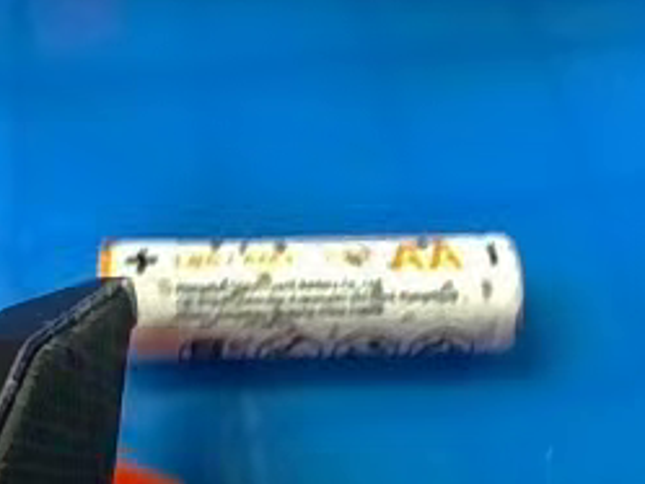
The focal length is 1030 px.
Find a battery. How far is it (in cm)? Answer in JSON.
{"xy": [218, 296], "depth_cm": 11.5}
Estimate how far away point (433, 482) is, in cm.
11.8
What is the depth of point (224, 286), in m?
0.115
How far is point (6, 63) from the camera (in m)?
0.146
